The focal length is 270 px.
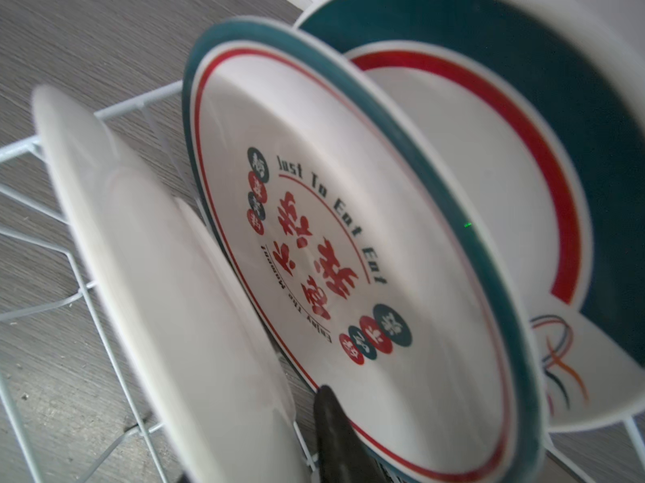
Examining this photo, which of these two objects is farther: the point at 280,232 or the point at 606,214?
the point at 280,232

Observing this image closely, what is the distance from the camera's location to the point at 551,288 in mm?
109

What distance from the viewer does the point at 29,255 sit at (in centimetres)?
19.0

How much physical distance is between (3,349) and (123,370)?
9.3 cm

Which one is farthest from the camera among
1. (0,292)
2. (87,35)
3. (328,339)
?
(87,35)

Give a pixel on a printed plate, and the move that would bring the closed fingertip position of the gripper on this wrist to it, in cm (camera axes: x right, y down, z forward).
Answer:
(331, 259), offset (1.6, -4.4, 2.0)

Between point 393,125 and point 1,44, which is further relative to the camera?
point 1,44

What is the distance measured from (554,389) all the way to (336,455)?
0.309 ft

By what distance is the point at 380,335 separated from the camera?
4.53 inches

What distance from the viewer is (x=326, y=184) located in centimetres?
9.1

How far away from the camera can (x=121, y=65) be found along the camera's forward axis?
22.3 centimetres

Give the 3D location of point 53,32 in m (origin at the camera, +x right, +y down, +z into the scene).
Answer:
(-0.239, -0.174, 0.210)

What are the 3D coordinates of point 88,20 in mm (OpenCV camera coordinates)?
(-212, -188, 219)

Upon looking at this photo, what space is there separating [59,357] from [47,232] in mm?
96

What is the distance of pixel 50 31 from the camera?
0.689 ft

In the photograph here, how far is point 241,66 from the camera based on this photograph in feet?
0.280

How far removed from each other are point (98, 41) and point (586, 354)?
0.374 meters

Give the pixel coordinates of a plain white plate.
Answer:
(163,271)

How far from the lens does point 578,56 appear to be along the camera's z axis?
0.076 meters
